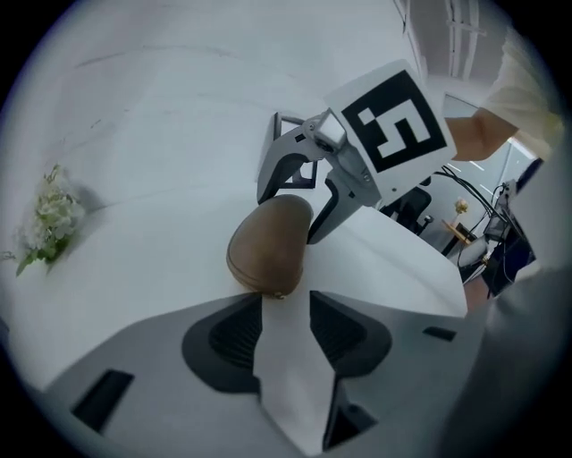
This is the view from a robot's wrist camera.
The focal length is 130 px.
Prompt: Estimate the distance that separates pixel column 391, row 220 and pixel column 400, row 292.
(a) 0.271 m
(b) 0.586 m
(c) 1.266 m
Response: a

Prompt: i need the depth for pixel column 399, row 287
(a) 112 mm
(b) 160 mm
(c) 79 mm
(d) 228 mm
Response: b

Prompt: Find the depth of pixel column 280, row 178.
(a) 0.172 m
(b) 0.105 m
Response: a

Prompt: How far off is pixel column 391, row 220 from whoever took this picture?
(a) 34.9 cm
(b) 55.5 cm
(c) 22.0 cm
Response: a

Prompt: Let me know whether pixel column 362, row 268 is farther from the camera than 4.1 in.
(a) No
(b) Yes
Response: b

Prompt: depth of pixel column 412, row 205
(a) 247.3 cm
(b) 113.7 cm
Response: b

